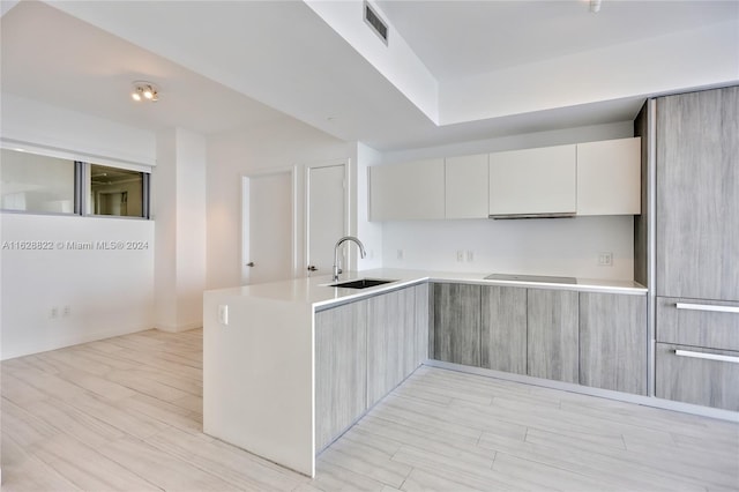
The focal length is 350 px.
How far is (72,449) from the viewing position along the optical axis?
81.2 inches

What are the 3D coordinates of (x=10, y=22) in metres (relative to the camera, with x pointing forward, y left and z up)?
(2.44, 2.49, 1.55)

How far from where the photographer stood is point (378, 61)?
2.24m

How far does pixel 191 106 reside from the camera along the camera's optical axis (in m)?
3.89

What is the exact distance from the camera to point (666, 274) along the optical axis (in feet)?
8.38

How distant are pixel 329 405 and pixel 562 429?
1548mm

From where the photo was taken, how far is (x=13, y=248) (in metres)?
3.63

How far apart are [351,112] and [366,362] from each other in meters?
2.00

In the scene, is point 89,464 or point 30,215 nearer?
point 89,464

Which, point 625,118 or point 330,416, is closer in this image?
point 330,416

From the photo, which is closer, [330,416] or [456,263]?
[330,416]

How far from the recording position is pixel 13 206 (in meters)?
3.65

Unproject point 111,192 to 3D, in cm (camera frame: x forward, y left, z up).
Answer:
(454, 333, 69)

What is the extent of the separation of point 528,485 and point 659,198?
2.18 m

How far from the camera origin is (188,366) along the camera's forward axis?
3.40m

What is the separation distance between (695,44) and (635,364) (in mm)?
2290

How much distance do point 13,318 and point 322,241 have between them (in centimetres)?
328

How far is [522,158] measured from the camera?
3.19 meters

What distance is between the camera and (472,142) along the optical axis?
3758mm

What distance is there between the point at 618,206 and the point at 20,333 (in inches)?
232

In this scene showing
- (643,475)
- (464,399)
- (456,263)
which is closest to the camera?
(643,475)

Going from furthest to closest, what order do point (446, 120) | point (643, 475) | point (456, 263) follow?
point (456, 263) → point (446, 120) → point (643, 475)

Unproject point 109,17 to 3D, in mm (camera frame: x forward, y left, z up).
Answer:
(1742, 1289, 1129)
